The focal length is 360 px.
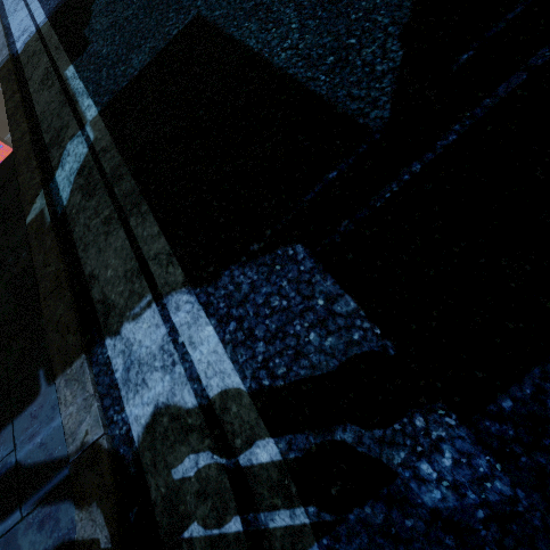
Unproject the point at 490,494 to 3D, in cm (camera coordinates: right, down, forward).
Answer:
(71, 73, 125)

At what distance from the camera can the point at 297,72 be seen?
2424 mm

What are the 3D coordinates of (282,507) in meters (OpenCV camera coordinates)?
(0.03, 0.94, 1.52)

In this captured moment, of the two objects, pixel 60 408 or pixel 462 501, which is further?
pixel 60 408

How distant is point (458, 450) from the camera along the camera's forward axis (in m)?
1.33

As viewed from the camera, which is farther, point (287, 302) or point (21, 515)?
point (21, 515)

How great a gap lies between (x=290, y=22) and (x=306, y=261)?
1.99 m

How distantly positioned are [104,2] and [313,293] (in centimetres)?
519

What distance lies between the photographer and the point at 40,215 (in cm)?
323

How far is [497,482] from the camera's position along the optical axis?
126 cm

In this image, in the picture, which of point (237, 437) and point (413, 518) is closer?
point (413, 518)

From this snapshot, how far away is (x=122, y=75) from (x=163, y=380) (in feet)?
10.4

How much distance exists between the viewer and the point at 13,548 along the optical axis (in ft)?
6.74

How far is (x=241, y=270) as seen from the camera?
2.04 m

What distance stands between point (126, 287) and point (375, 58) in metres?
2.13

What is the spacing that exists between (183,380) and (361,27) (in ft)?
7.96

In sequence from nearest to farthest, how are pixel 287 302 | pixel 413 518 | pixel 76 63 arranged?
pixel 413 518
pixel 287 302
pixel 76 63

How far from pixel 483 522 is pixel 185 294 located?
66.0 inches

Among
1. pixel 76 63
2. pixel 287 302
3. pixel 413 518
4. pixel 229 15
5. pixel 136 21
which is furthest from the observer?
pixel 76 63

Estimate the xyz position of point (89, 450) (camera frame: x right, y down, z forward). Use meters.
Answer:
(-1.02, 0.96, 2.03)

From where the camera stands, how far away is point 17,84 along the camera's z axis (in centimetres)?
487

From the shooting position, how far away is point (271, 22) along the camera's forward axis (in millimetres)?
2770

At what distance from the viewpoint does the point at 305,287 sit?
1823 mm
